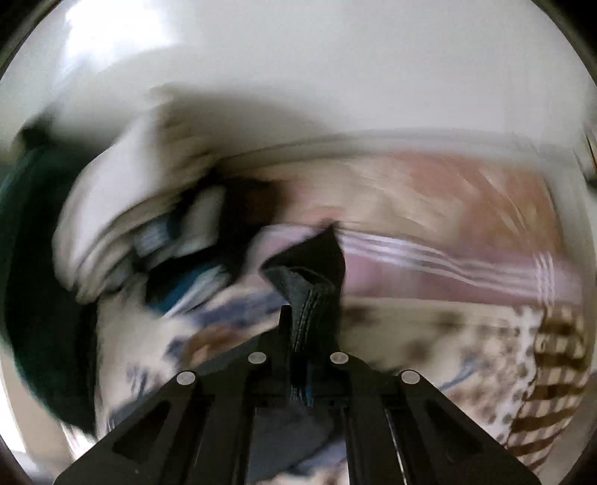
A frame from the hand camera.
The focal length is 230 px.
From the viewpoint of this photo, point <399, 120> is 18 centimetres away.
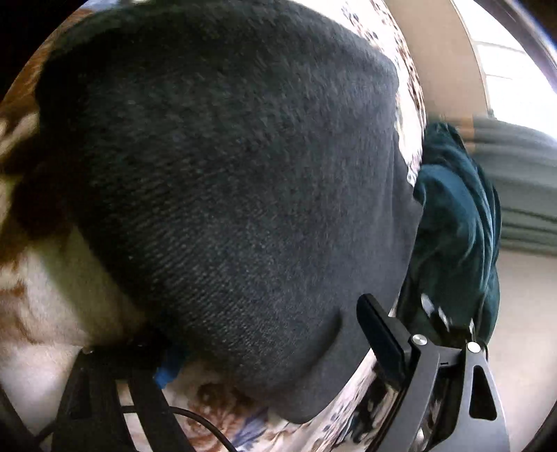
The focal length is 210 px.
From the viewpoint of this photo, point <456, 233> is 36 centimetres away.
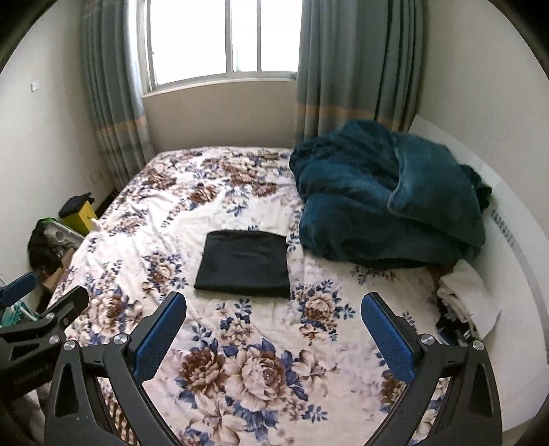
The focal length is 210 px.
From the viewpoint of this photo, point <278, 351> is 58 centimetres away.
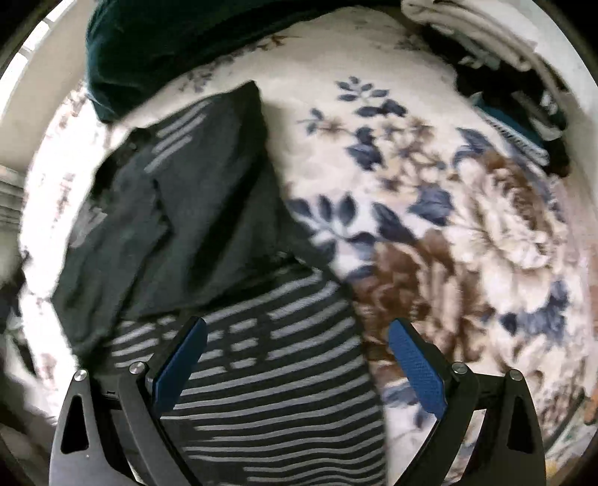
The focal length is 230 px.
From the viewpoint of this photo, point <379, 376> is 19 centimetres away.
